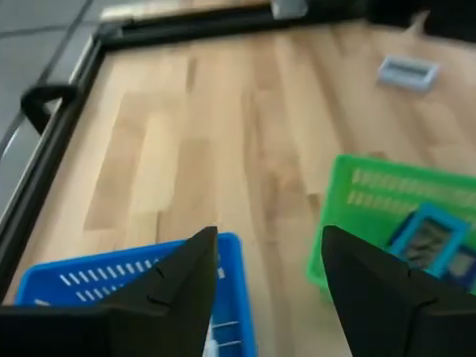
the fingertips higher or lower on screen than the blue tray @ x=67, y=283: higher
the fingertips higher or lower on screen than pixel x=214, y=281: higher
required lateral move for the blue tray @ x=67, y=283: left
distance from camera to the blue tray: 23 cm
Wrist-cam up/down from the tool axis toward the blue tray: down
